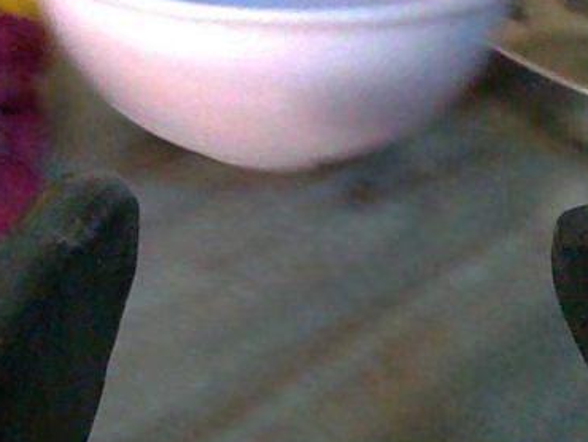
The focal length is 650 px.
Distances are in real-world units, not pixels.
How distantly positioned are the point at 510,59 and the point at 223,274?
0.424 feet

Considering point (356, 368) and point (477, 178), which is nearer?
point (356, 368)

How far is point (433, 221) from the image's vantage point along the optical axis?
0.167m

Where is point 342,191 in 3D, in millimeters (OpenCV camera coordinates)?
(13, -8, 173)

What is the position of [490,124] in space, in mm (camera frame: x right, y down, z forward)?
(64, -31, 207)

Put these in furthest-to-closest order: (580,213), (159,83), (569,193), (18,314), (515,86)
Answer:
(515,86), (569,193), (159,83), (580,213), (18,314)

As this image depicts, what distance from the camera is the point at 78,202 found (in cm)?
8.0

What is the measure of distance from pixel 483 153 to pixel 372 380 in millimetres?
94

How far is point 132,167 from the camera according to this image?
0.173 m

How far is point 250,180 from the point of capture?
17.4cm

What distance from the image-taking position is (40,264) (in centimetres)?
6.9

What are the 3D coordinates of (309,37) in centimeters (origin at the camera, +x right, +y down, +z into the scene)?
(0.3, -4.0, 13.7)

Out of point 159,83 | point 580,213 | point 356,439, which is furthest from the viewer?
point 159,83

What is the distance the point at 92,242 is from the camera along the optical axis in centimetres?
7.8

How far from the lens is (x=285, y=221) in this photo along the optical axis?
0.162 meters

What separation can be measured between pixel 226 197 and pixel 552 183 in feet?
0.308

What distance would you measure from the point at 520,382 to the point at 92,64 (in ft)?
0.401

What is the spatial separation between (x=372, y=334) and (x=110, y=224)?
0.232ft

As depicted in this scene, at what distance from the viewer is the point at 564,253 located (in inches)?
3.83

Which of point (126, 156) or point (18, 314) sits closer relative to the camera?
point (18, 314)

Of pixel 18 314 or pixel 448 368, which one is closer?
pixel 18 314

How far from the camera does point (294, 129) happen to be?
16.2 cm

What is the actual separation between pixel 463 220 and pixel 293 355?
6.4cm
